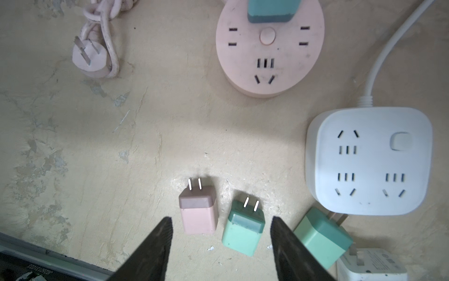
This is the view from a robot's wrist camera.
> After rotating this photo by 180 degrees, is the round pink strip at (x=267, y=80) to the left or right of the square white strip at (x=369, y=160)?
right
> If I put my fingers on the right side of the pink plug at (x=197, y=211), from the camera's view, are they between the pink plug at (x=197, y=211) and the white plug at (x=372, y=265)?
yes
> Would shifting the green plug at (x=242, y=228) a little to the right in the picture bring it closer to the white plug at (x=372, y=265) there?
yes
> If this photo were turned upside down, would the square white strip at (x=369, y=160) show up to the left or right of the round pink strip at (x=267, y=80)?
left
